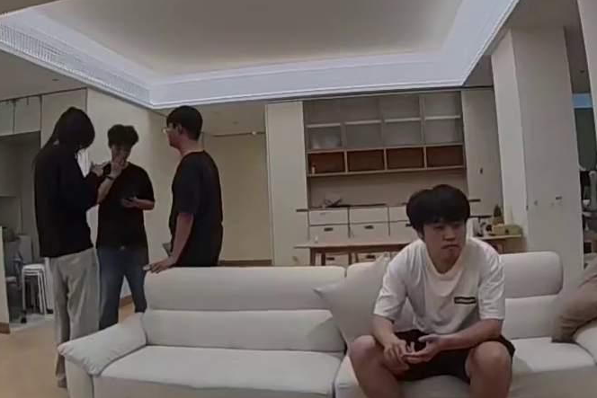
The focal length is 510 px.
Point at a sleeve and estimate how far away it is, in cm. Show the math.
Pixel: (490, 296)
Edge pixels: (491, 248), (491, 319)
Apparent size = 319 - 248 = 71 px
Real size: about 26.9 cm
Depth = focal length * real size / apparent size = 510 * 26.9 / 71 = 193.2 cm
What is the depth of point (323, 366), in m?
2.293
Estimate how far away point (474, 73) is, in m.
5.529
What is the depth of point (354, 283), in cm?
248.5
